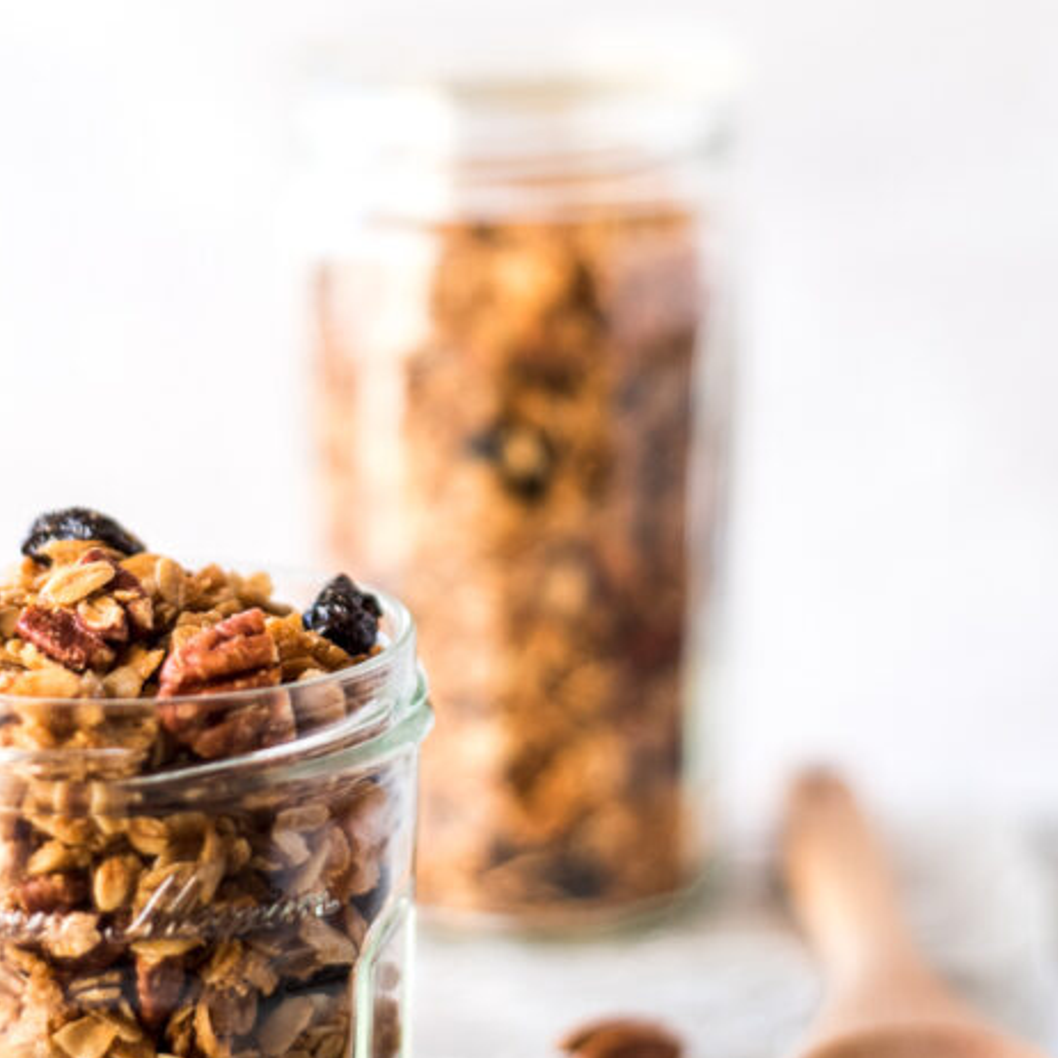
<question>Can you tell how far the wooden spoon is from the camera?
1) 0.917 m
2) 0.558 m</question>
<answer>2</answer>
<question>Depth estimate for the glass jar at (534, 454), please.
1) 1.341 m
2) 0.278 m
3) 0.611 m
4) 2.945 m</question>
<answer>3</answer>
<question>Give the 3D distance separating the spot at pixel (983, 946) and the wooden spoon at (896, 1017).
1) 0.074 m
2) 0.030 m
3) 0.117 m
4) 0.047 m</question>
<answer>1</answer>
